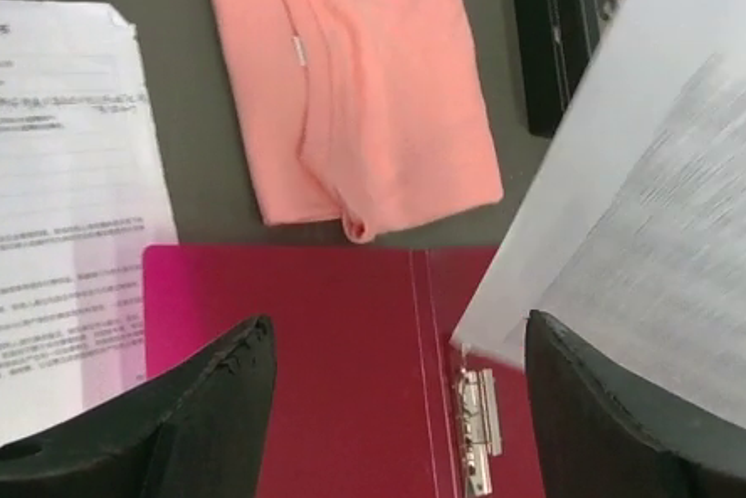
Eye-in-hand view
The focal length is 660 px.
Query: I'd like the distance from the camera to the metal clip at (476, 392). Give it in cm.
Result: Somewhere near 54.7 cm.
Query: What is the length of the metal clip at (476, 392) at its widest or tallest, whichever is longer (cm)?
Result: 10.1 cm, roughly.
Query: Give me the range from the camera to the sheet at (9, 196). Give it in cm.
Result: It's about 37.4 cm away.
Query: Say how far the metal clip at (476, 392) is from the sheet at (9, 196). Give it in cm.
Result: Straight line: 37.0 cm.
